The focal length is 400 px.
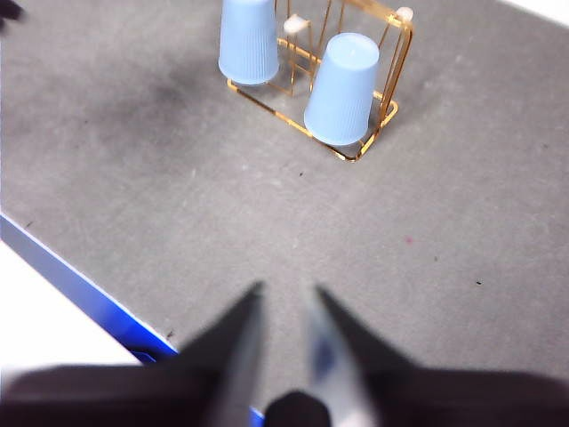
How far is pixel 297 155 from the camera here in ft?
1.74

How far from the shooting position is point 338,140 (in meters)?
0.48

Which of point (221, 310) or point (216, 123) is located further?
point (216, 123)

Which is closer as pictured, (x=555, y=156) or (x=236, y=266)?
(x=236, y=266)

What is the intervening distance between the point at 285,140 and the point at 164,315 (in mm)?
267

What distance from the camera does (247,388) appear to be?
94 mm

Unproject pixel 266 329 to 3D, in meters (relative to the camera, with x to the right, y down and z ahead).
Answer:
(-0.027, 0.125, 0.427)

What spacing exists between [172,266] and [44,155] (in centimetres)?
22.8

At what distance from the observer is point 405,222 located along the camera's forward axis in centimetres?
49.2

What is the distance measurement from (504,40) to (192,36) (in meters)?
0.50

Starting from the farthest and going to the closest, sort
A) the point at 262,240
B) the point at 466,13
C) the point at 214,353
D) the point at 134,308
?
the point at 466,13 > the point at 262,240 > the point at 134,308 > the point at 214,353

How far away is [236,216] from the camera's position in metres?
0.48

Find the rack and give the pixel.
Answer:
(392, 110)

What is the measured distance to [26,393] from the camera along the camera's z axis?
0.171ft

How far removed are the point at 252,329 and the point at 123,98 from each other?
54.7 cm

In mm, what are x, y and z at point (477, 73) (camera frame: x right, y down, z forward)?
(284, -212, 614)

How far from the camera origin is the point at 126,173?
50.2 centimetres

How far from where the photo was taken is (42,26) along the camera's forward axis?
61.4 cm
